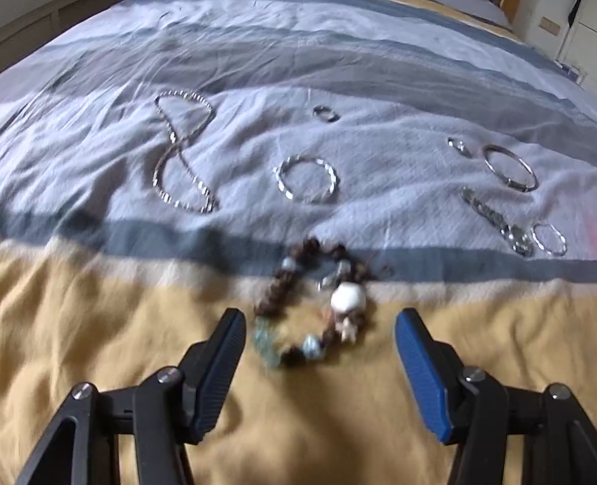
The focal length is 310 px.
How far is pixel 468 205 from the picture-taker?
0.663 ft

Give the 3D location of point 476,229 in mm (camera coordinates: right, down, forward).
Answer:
(121, -8, 188)

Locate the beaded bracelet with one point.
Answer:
(314,309)

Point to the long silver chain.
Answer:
(175, 141)

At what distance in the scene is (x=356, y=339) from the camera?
5.51 inches

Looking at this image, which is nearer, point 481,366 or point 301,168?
point 481,366

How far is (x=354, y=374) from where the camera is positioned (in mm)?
129

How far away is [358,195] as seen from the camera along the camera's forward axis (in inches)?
7.76

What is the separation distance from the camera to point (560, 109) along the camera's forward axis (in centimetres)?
38.6

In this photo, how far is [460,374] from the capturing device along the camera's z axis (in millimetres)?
73

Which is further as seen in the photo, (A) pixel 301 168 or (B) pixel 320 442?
(A) pixel 301 168

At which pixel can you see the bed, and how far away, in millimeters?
(71, 347), 118 millimeters

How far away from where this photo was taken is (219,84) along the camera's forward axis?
11.05 inches

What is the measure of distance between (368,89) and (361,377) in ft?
0.930

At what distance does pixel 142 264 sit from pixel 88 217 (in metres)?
0.056

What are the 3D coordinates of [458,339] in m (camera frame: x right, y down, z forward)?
(0.081, 0.051, 0.140)

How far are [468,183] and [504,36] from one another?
120.0cm

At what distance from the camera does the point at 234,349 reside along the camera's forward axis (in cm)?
10.2

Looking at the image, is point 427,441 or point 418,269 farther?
point 418,269

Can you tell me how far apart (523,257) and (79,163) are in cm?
33.4
